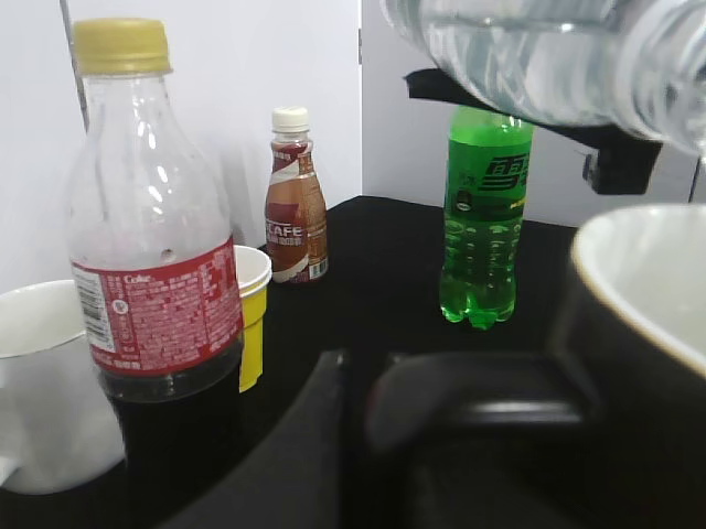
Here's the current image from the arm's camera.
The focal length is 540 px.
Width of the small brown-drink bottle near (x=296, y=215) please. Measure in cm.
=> 5.1 cm or so.
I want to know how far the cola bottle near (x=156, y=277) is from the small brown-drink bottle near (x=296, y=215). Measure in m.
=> Straight line: 0.290 m.
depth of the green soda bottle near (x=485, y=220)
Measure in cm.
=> Somewhere near 37.8 cm.
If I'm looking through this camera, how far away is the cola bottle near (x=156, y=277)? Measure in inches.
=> I'd estimate 7.7 in.
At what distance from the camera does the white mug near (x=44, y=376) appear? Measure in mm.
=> Roughly 275 mm.
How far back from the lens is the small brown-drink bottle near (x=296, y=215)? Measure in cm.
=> It's 48.3 cm away.
